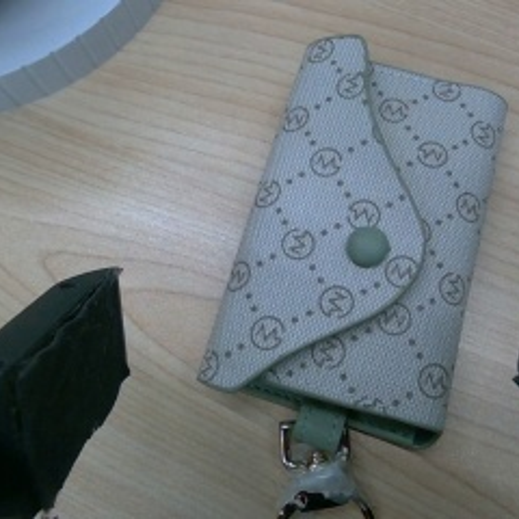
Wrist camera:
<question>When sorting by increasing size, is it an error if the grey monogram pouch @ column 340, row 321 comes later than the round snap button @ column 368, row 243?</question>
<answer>no</answer>
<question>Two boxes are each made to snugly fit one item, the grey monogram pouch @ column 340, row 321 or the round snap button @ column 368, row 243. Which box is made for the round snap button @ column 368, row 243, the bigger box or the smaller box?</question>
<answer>the smaller box</answer>
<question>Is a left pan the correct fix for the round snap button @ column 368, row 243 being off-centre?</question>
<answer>no</answer>
